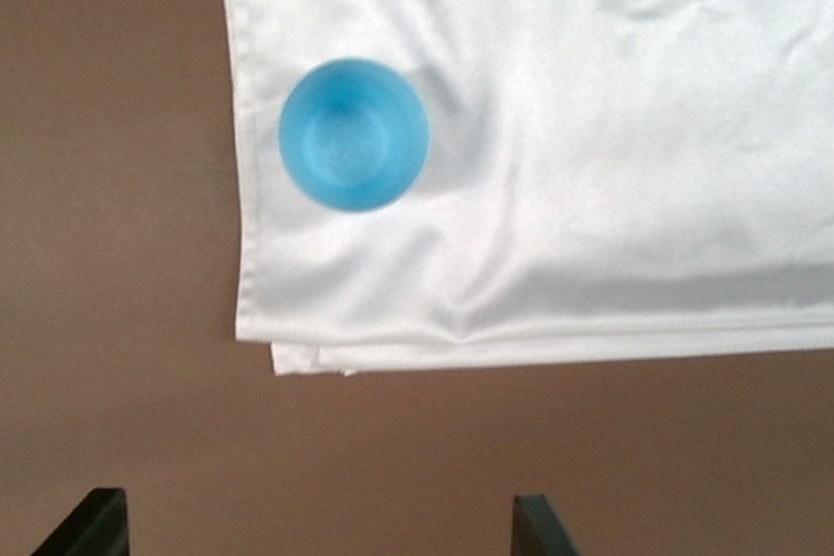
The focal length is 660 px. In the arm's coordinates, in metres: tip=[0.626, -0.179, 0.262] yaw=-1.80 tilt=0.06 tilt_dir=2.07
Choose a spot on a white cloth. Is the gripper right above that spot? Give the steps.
White cloth: at (648, 49)
Going straight down, the gripper lands at: (362, 325)
Error right in the image ≈ 0.174 m
Error up in the image ≈ 0.164 m
Image right, in the arm's axes = (cos(yaw), sin(yaw)) = (cos(-1.80), sin(-1.80)) = (-0.227, -0.974)
Image up, in the arm's axes = (-sin(yaw), cos(yaw)) = (0.974, -0.227)
Move = error right · image right + error up · image up = 0.174 · (-0.227, -0.974) + 0.164 · (0.974, -0.227) = (0.120, -0.207) m
Target = tip + move = (0.626, -0.179) + (0.120, -0.207) = (0.746, -0.386) m
Length of the move = √(0.120² + (-0.207)²) = 0.239 m
Lined up (within 0.02 m)? 0.239 ≥ 0.02, so no
